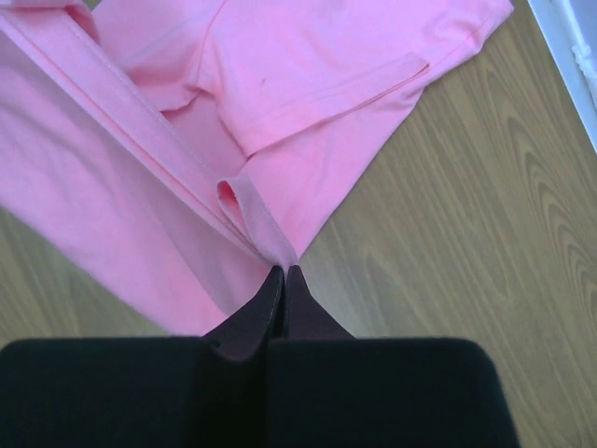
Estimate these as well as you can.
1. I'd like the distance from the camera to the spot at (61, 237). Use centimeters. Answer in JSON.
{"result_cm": 25.4}
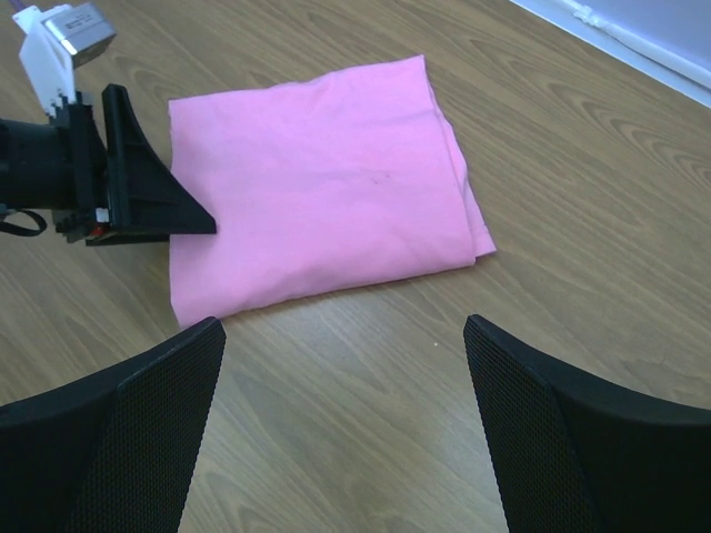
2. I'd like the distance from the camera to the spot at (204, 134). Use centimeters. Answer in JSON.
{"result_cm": 42.2}
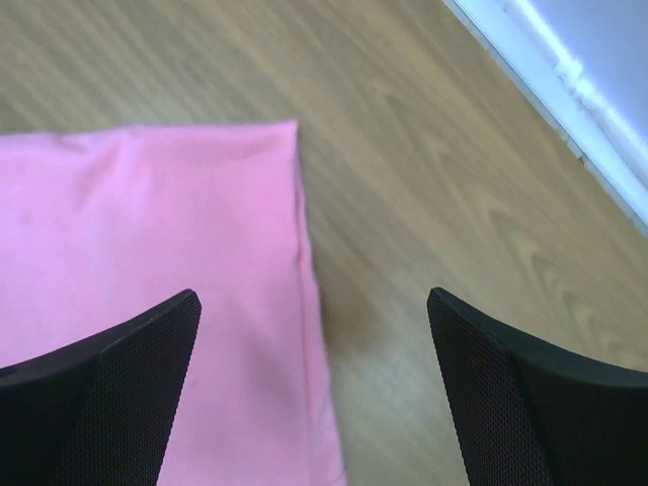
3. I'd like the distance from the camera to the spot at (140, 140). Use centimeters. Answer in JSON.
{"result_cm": 21.3}
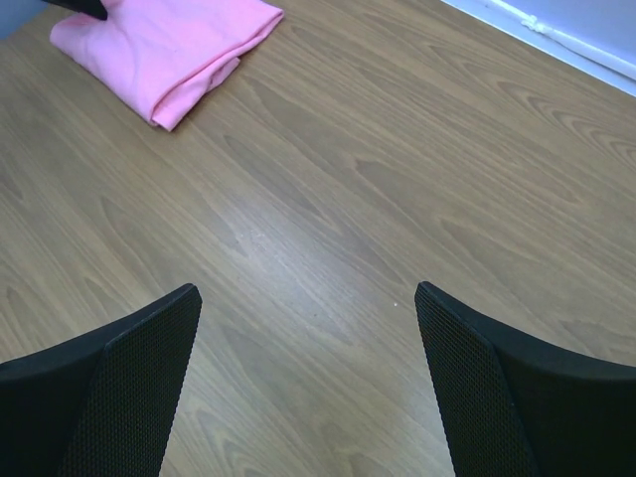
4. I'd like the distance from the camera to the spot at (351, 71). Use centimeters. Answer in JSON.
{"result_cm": 45.7}
